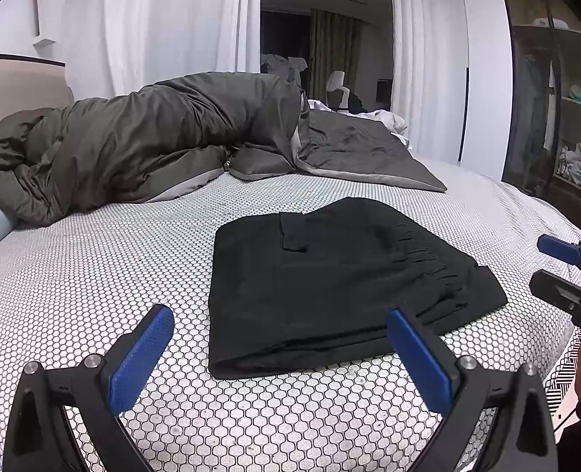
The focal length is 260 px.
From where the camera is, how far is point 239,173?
0.763m

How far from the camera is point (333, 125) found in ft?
3.405

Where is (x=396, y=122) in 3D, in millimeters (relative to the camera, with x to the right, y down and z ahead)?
(778, -822, 1610)

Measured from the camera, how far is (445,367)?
62 mm

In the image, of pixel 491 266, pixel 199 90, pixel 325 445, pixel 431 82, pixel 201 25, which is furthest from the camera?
pixel 431 82

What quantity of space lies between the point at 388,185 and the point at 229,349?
68.0 cm

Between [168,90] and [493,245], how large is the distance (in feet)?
3.233

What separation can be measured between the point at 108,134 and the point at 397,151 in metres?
1.080

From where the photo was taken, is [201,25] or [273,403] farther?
[201,25]

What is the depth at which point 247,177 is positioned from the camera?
743 mm

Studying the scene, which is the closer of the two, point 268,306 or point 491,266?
point 268,306

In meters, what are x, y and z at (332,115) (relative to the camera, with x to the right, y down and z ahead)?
(0.199, -0.564, 1.094)

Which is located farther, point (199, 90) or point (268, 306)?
point (199, 90)

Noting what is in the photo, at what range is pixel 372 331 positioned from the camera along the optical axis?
232 mm

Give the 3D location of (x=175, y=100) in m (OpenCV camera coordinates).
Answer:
(-0.340, -0.409, 0.631)

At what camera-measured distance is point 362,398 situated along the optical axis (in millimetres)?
184

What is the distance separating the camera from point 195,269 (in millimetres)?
352

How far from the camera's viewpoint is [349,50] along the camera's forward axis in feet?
10.494

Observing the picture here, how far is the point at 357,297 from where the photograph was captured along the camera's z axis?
0.866ft

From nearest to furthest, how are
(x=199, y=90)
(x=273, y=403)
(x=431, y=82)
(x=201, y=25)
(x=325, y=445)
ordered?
1. (x=325, y=445)
2. (x=273, y=403)
3. (x=199, y=90)
4. (x=201, y=25)
5. (x=431, y=82)

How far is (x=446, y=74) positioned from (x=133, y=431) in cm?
345.6

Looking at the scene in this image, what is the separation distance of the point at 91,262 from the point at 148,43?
1.904 m

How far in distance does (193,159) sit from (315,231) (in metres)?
0.496
